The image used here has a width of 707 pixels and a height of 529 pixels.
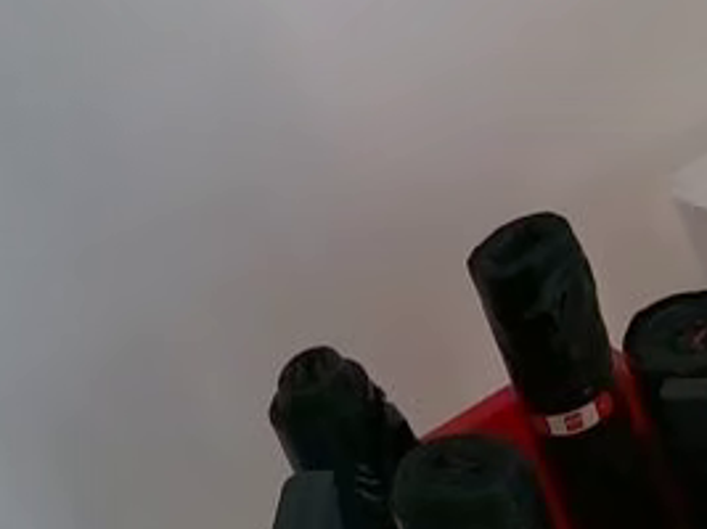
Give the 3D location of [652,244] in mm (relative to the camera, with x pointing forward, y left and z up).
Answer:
(609, -178, 11)

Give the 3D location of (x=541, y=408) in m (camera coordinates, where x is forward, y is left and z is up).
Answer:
(0.414, -0.075, -0.057)

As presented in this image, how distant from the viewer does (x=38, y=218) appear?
0.482 m

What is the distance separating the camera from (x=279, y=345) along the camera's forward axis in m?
0.539

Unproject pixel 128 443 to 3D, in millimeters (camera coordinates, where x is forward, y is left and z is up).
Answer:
(524, 104, -83)

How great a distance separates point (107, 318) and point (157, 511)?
0.335ft

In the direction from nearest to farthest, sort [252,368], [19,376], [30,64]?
[30,64]
[19,376]
[252,368]

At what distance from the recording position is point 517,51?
0.544 metres

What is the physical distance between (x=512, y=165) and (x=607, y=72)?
77 millimetres

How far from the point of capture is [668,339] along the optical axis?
310 millimetres

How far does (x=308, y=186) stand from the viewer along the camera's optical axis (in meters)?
0.523

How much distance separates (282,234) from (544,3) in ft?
0.603

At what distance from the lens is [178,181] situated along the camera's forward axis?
0.500 meters

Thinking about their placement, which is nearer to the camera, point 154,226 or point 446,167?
point 154,226

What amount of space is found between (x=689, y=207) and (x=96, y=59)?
28.1 centimetres

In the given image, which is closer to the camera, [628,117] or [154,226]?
[154,226]

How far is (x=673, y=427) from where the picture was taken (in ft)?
0.972

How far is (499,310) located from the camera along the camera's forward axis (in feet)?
1.291

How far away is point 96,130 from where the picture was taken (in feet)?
1.577

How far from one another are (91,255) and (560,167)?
0.249 meters

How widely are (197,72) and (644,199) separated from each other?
10.62 inches

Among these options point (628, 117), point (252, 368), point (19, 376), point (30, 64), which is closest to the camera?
point (30, 64)

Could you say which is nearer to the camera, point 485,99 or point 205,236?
point 205,236
